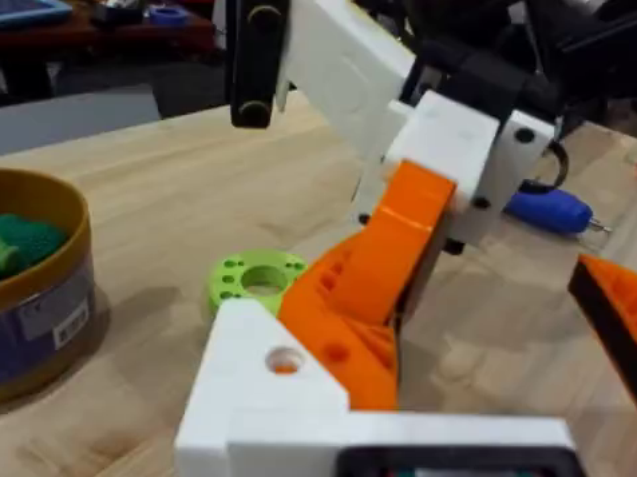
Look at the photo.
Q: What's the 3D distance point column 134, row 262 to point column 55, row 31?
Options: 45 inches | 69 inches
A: 45 inches
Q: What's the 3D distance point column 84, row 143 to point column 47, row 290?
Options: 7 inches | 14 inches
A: 14 inches
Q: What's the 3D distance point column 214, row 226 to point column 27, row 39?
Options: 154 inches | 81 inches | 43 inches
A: 43 inches
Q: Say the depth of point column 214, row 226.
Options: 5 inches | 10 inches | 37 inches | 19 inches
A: 19 inches
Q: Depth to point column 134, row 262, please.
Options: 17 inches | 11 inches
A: 17 inches
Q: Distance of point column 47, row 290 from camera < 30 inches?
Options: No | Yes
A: Yes
